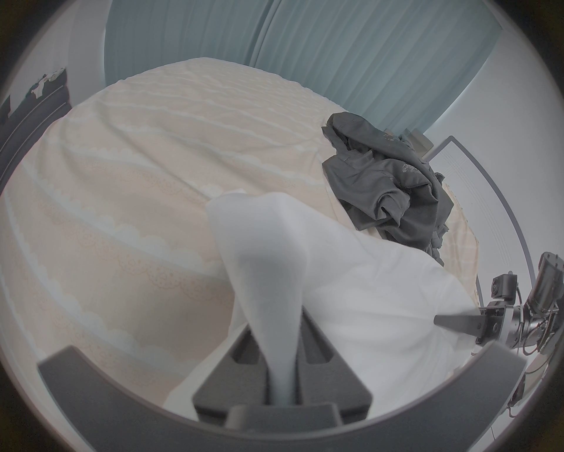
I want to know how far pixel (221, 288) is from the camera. 4.0 inches
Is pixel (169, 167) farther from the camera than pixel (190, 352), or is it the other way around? pixel (169, 167)
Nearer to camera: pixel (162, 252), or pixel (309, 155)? pixel (162, 252)
